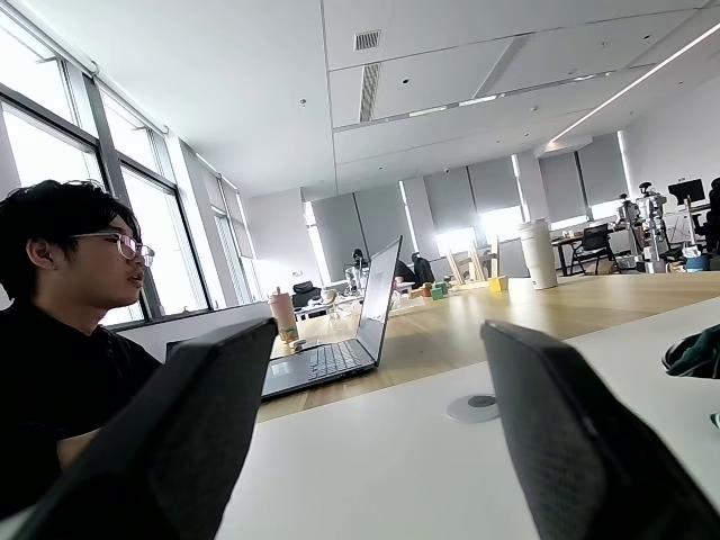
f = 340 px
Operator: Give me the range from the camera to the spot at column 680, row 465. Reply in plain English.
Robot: The spot at column 680, row 465 is at a depth of 45 millimetres.
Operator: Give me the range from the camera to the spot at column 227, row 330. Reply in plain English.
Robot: The spot at column 227, row 330 is at a depth of 82 millimetres.
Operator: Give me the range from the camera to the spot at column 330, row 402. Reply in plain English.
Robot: The spot at column 330, row 402 is at a depth of 454 millimetres.
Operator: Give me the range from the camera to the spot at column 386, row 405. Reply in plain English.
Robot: The spot at column 386, row 405 is at a depth of 355 millimetres.
